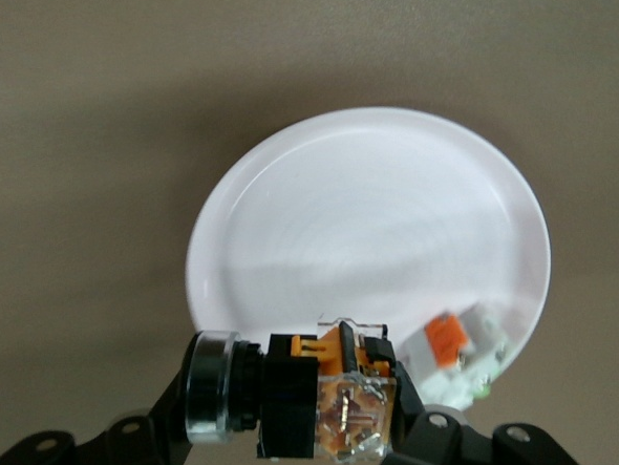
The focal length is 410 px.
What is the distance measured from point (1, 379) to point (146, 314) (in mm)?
111

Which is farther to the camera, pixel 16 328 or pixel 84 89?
pixel 16 328

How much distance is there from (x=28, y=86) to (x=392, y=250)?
0.634 ft

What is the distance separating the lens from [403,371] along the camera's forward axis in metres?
0.14

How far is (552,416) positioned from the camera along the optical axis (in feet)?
0.86

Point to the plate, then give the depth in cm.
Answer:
(370,237), 21.2 cm

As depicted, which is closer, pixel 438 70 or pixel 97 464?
pixel 97 464

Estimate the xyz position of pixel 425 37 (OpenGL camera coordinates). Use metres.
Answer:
(0.052, 0.087, -0.178)

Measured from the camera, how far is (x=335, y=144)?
0.631 ft

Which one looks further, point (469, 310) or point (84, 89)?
point (469, 310)

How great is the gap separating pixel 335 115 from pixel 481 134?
0.07 metres

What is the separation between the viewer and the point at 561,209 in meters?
0.21

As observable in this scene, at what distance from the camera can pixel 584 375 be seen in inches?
9.75

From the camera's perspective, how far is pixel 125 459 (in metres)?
0.09

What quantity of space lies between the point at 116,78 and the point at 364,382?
0.560 feet

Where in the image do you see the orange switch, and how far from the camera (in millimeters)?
(312, 402), 119 millimeters

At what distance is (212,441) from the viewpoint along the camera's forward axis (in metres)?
0.13

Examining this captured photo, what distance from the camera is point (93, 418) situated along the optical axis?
27.0 centimetres

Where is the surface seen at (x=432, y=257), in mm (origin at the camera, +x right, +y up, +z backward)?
(66, -13, -216)
